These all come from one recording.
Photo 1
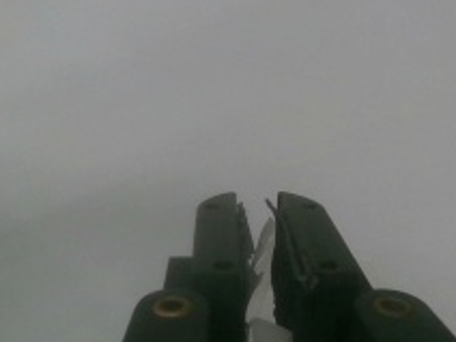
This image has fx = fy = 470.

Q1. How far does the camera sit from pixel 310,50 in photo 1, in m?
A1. 0.207m.

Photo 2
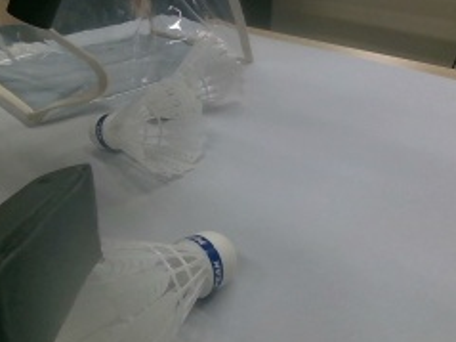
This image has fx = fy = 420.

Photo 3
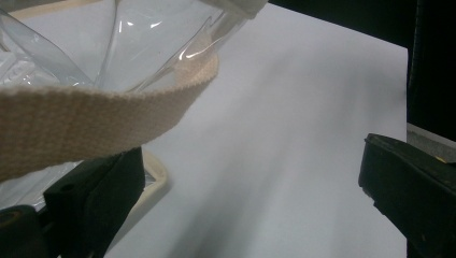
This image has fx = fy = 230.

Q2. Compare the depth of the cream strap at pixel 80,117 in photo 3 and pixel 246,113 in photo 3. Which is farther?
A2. Pixel 246,113 in photo 3.

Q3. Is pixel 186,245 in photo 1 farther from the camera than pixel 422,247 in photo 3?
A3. Yep.

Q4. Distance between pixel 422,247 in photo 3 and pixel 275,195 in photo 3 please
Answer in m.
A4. 0.118m.

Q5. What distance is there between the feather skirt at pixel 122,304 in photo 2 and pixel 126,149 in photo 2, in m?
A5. 0.127m.

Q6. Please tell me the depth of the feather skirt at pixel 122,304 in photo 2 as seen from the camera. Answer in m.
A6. 0.183m.

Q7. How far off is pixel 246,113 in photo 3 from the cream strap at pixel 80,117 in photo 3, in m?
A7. 0.202m.

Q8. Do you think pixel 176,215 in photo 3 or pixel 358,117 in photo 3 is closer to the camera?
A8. Pixel 176,215 in photo 3.

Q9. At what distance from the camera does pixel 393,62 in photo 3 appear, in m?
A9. 0.417m.

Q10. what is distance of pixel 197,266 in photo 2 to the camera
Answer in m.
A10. 0.169m.

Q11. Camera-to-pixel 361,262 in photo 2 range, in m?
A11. 0.197m.

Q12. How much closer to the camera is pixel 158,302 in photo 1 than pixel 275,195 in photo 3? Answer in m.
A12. 0.106m.

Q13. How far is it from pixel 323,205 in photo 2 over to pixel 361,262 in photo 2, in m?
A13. 0.048m.

